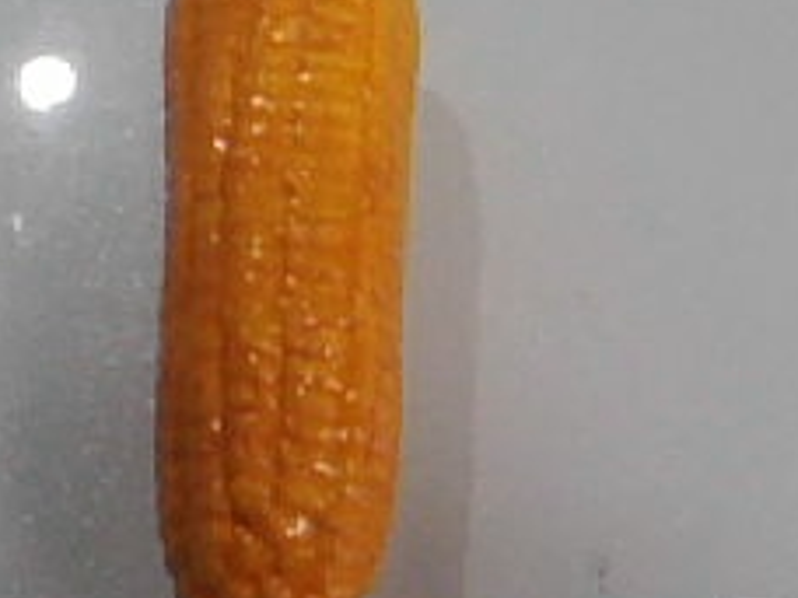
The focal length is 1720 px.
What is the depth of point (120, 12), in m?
0.338
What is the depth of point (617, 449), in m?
0.298
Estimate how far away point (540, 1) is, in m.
0.335
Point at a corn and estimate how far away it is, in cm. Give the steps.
Pixel: (292, 33)
Endpoints: (164, 287), (399, 292)
Apparent size = sqrt((399 - 164)**2 + (292 - 287)**2) = 235 px
Physical size ~ 3.8 cm
Depth = focal length * physical size / apparent size = 1720 * 3.8 / 235 = 27.8 cm
